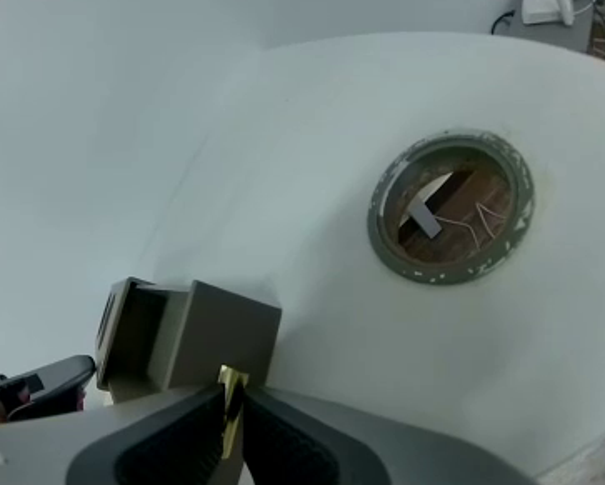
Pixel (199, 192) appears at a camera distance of 15.1 inches.
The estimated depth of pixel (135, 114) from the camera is 15.8 inches.
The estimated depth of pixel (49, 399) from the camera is 5.0 inches.
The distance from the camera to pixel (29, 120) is 12.0 inches.
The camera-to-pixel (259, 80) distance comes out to 15.1 inches.
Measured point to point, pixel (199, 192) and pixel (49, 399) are 13.7 inches apart.
